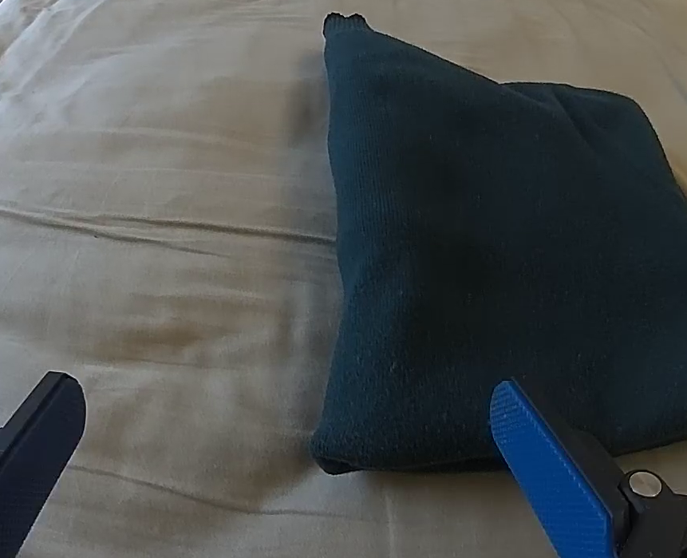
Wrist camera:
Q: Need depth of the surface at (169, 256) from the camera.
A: approx. 226 mm
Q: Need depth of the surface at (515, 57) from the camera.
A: approx. 370 mm
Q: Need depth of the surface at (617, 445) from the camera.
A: approx. 170 mm
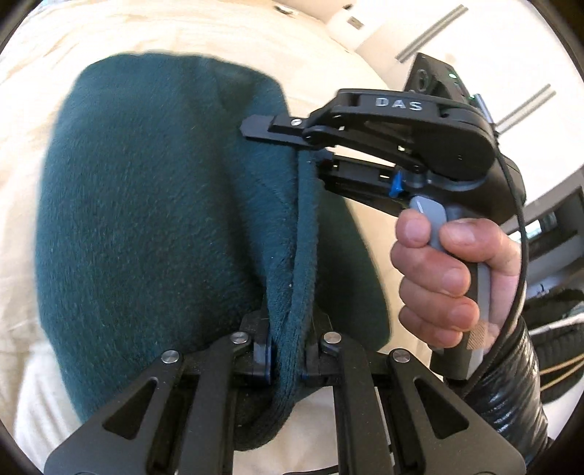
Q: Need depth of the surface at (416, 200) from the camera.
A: approx. 99 mm
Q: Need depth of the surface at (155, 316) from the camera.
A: approx. 109 mm
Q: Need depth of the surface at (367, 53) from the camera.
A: approx. 1539 mm
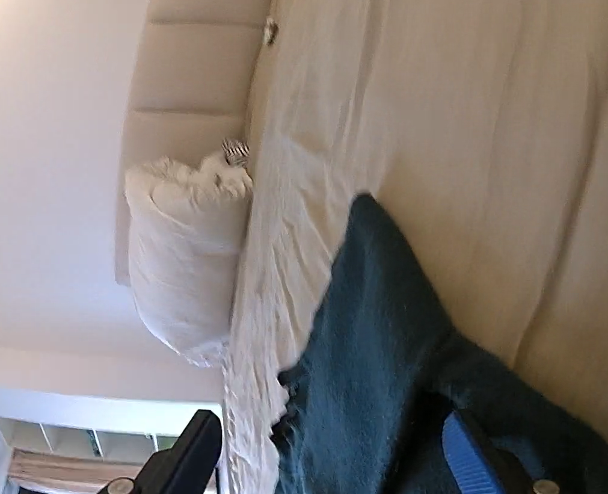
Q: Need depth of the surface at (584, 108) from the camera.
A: approx. 86 mm
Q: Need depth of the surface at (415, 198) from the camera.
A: approx. 190 mm
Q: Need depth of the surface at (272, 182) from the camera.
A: approx. 749 mm
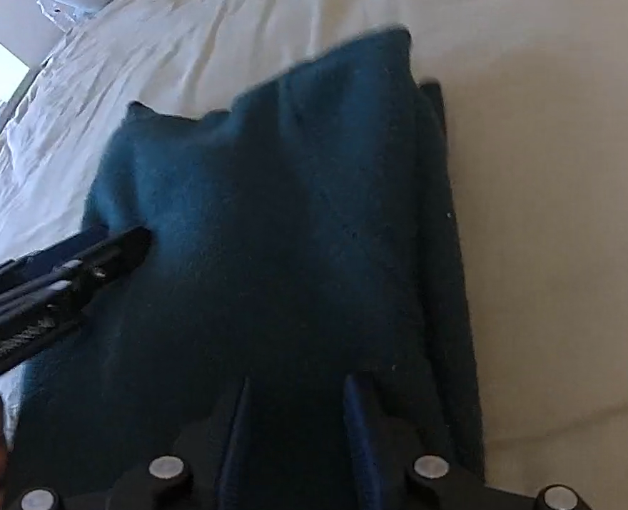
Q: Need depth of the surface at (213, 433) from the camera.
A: approx. 87 mm
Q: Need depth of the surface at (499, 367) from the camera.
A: approx. 129 mm
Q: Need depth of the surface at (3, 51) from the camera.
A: approx. 1452 mm
